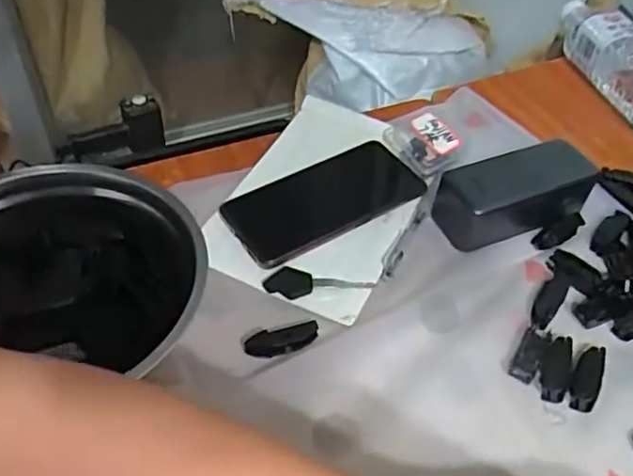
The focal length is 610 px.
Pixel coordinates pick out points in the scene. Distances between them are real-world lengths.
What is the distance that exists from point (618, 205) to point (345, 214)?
0.767ft

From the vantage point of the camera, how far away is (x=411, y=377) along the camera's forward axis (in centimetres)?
41.4

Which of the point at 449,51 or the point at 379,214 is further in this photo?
the point at 449,51

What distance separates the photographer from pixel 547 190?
1.606ft

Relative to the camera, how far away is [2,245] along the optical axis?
1.425 ft

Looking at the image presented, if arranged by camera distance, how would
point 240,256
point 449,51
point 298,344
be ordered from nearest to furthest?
point 298,344 < point 240,256 < point 449,51

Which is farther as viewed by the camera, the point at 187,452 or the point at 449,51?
the point at 449,51

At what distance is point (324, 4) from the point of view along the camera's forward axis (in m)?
1.09

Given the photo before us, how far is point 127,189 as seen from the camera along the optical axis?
0.46m

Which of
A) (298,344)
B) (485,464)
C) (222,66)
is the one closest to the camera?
(485,464)

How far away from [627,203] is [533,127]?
0.402 ft

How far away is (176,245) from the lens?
43.6cm

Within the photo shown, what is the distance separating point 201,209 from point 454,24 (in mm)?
765

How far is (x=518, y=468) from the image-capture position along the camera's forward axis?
1.244 feet

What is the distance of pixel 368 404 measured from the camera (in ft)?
1.30

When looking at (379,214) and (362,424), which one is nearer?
(362,424)

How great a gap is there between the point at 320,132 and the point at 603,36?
319 mm

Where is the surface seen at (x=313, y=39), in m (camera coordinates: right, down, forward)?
(-0.006, -0.364, 1.122)

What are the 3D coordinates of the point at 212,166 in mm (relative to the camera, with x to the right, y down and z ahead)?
(-95, -65, 558)

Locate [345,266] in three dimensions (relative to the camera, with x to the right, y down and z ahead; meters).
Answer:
(0.022, 0.022, 0.472)

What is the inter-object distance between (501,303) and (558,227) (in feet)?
0.29

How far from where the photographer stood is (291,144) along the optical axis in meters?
0.55

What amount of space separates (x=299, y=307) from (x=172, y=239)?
0.10 m
